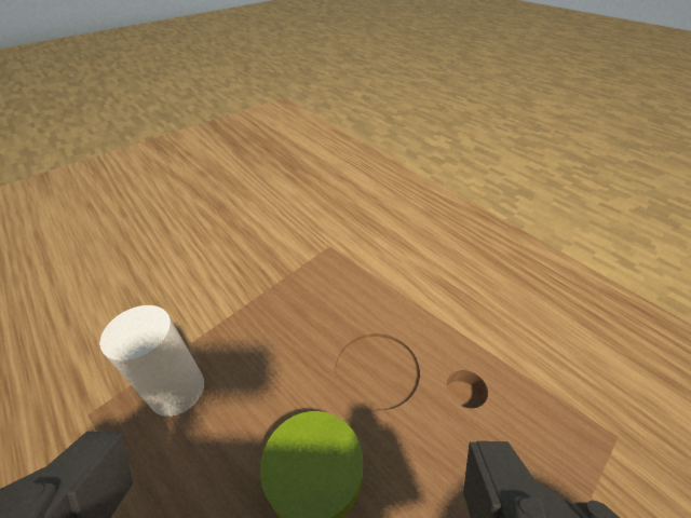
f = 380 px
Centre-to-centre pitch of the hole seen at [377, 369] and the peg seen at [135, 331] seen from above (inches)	5
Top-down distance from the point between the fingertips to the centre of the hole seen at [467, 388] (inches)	4
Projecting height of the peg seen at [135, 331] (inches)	2
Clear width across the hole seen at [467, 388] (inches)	1
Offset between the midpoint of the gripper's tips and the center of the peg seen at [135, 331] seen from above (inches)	4
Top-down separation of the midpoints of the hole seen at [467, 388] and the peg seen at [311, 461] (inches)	4
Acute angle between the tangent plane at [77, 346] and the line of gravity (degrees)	90
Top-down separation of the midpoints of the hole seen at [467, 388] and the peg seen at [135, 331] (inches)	7
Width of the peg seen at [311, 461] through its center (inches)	2
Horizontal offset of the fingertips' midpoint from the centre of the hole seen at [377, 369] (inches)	3
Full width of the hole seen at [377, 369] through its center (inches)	2
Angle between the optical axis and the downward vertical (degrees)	45
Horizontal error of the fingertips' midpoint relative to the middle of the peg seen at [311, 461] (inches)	1
